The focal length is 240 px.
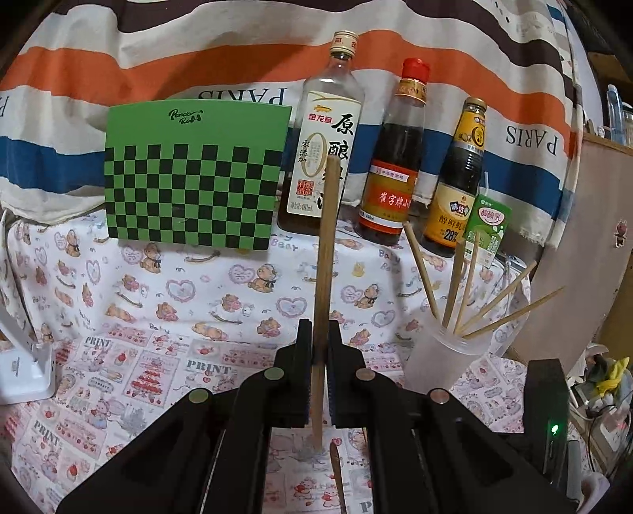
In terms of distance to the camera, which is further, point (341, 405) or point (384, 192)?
point (384, 192)

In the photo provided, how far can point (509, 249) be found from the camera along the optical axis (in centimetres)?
41.3

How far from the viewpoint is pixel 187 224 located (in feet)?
0.64

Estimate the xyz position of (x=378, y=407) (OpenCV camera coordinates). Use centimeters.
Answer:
(1.9, 4.2, 6.1)

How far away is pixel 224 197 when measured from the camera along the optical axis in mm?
191

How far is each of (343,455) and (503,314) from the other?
0.45 meters

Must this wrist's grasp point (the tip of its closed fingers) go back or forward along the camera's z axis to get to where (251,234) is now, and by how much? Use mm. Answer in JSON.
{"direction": "forward", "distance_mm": 82}

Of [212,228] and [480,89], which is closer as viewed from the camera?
[212,228]

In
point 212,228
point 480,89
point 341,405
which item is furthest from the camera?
point 480,89

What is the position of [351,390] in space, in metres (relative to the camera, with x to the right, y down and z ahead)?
(0.012, 0.044, 0.075)

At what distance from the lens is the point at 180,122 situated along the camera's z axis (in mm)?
150

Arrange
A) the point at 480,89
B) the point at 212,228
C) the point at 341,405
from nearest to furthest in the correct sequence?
the point at 341,405 → the point at 212,228 → the point at 480,89

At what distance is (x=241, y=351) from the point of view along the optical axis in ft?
0.93

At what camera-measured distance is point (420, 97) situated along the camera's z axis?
0.23 metres

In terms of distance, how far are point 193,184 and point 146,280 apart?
13.6cm

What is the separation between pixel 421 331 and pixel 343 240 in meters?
0.15

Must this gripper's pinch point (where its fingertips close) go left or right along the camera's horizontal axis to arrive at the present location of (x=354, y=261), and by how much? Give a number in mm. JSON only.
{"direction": "right", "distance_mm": 45}

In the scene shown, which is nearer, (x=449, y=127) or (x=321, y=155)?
(x=321, y=155)

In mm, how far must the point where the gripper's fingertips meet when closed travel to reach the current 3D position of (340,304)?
170

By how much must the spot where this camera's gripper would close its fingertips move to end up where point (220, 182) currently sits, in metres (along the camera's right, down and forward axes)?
(-0.078, -0.103, 0.053)

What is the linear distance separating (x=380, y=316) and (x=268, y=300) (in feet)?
0.50

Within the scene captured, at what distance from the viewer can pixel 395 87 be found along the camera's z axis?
0.23 m

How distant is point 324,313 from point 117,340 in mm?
298

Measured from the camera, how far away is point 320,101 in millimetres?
210

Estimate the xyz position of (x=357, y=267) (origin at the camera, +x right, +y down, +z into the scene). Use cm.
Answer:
(4.8, 0.5, 27.5)

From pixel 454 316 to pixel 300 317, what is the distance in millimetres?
200

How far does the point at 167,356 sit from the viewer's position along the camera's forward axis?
0.24 m
